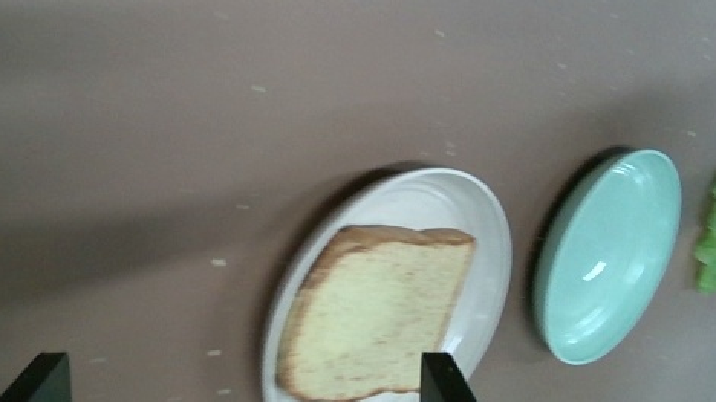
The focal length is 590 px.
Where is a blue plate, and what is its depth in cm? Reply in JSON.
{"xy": [611, 237], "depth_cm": 53.9}
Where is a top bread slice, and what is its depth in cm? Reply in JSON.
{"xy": [377, 298], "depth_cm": 36.3}
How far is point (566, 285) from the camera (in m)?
0.516
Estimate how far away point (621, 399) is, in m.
0.670
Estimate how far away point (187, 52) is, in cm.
27.5
